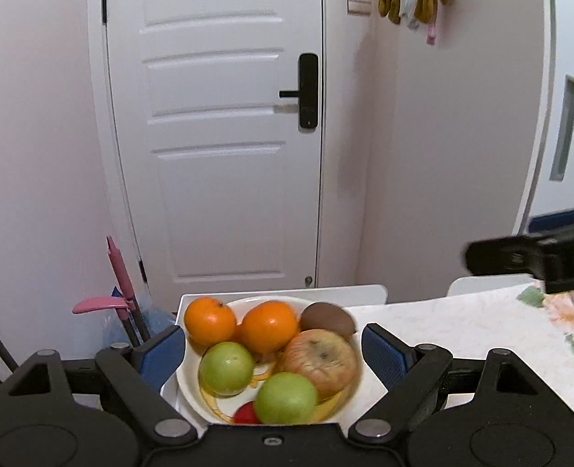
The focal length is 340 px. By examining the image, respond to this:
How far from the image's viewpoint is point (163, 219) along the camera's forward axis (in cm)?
131.1

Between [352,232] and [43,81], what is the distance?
1280mm

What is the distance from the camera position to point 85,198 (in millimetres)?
1008

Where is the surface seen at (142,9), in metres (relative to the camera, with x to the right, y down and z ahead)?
(-0.495, -0.800, 0.928)

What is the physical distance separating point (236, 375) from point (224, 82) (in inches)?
41.48

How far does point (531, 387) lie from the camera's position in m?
0.067

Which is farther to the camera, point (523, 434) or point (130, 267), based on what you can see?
point (130, 267)

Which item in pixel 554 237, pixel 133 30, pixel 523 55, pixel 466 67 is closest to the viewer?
pixel 554 237

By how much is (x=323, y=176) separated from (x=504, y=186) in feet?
2.673

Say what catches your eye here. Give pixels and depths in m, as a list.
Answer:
- brown kiwi (328, 318): 0.362 m
- small red fruit (245, 414): 0.279 m
- large blotchy yellow-red apple (319, 360): 0.297 m
- white door (214, 119): 1.160 m
- white cloth (460, 324): 0.425 m
- white bowl (192, 398): 0.284 m

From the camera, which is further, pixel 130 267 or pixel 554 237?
pixel 130 267

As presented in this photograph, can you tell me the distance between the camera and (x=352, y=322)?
365mm

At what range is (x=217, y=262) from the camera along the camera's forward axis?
1438mm

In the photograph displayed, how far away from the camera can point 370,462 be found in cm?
4.9

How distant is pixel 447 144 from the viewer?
0.737 metres

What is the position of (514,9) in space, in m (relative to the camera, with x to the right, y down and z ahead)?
(0.408, -0.408, 0.404)

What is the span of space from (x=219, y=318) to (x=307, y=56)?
3.374 ft

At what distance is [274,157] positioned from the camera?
125.2cm
